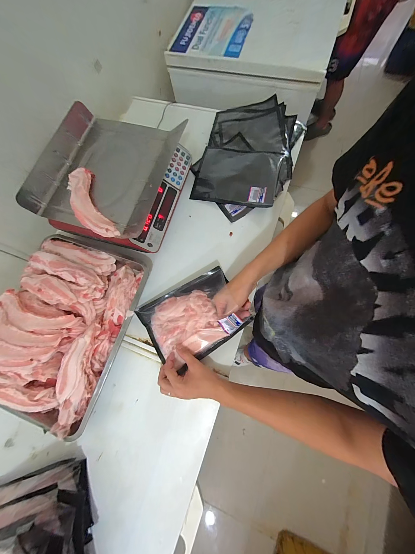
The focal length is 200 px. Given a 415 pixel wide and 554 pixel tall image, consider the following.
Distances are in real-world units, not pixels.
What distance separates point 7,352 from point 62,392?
145 mm

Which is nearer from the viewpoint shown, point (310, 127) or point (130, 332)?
point (130, 332)

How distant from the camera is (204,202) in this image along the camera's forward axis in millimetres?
608

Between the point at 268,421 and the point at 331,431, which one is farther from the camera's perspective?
the point at 268,421

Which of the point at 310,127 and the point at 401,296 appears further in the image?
the point at 310,127

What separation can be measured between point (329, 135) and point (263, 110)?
1.56m

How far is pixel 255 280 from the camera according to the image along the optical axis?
1.479 feet

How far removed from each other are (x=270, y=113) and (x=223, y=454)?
6.403ft

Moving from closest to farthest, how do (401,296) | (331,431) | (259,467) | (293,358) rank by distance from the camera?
(401,296)
(331,431)
(293,358)
(259,467)

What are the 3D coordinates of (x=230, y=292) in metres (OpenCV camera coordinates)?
(0.052, 0.035, 0.456)

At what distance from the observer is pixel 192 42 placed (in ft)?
2.57

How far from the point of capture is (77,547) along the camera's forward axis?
1.256 ft

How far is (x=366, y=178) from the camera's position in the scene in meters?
0.24

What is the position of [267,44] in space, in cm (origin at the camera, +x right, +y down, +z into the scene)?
(22.6, -88.2, 75.6)

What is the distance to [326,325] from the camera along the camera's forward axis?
283 mm

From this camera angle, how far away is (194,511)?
42.7 centimetres

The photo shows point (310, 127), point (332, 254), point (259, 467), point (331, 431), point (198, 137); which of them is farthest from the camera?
point (310, 127)

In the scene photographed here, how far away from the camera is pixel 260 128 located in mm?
640

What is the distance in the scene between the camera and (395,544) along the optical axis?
121.2 cm

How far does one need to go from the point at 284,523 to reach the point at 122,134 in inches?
82.11

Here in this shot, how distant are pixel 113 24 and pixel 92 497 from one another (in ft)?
5.07

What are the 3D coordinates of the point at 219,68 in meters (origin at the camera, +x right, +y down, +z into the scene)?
(0.048, -0.820, 0.785)

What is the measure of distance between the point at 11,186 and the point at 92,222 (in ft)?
1.02
